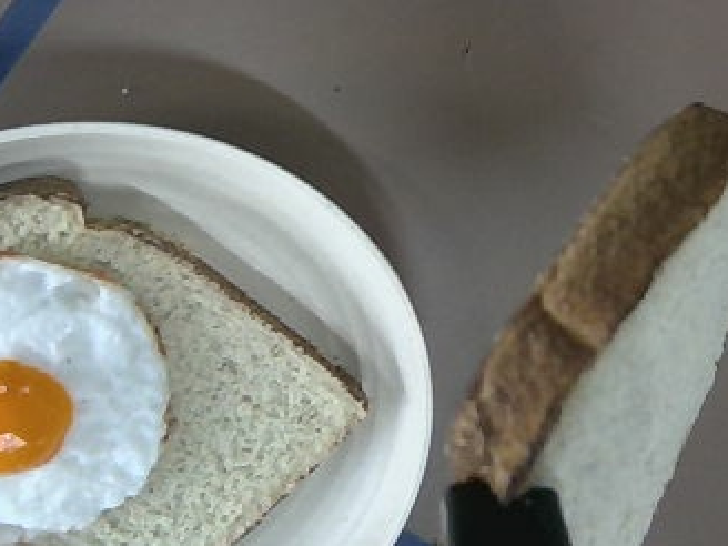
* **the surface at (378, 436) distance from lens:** 34cm
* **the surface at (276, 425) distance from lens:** 33cm
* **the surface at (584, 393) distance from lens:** 16cm
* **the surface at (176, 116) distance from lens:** 30cm
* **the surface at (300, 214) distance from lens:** 30cm
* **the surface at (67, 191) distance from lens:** 29cm
